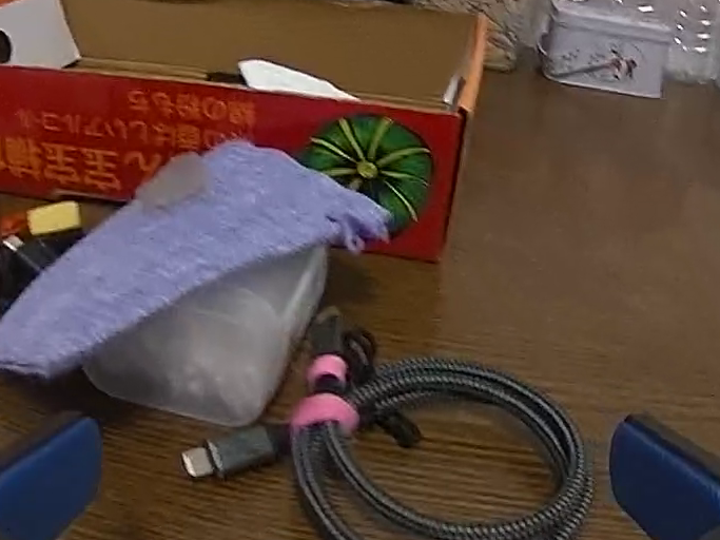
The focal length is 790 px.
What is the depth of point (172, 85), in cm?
32.7
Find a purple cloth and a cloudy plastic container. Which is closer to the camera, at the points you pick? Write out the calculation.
Purple cloth: at (259, 204), depth ≈ 27.7 cm
Cloudy plastic container: at (207, 357), depth ≈ 23.3 cm
Compare the depths: 23.3 < 27.7
Answer: cloudy plastic container
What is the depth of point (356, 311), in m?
0.308
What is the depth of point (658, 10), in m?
0.679
